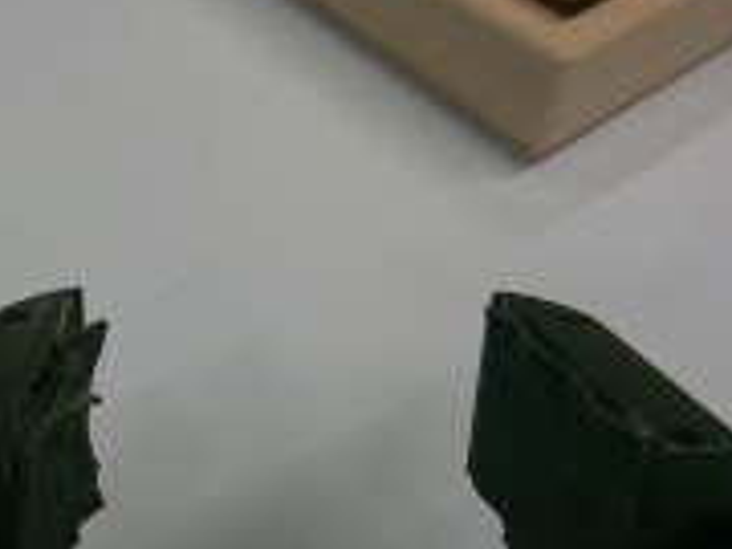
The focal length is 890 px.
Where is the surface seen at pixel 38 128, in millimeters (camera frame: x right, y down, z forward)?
(-78, -35, 204)

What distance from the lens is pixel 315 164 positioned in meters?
0.201

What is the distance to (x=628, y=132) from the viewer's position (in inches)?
8.39

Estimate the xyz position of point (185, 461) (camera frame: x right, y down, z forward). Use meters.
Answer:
(-0.032, 0.033, 0.150)

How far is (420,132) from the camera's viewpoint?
0.210 meters

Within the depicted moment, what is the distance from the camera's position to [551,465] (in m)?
0.092

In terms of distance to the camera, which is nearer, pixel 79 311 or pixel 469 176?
pixel 79 311

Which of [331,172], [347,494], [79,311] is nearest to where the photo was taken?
[79,311]

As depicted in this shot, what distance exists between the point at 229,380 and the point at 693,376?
0.084 meters

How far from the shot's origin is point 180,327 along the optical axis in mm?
170

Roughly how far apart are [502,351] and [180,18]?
0.165 m

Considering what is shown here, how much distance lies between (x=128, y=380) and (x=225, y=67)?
0.311 feet

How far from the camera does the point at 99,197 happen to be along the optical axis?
191 mm

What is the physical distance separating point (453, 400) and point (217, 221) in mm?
63

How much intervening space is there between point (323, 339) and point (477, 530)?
0.046 metres

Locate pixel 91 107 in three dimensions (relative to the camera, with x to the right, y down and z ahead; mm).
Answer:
(-67, -41, 210)

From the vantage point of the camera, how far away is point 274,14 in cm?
23.7

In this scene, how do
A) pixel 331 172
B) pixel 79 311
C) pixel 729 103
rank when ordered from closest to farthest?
1. pixel 79 311
2. pixel 331 172
3. pixel 729 103

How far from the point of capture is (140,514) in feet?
0.470

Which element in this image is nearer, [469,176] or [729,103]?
[469,176]

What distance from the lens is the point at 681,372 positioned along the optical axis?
17.1cm

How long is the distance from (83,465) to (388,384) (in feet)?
0.257

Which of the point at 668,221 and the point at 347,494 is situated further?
the point at 668,221
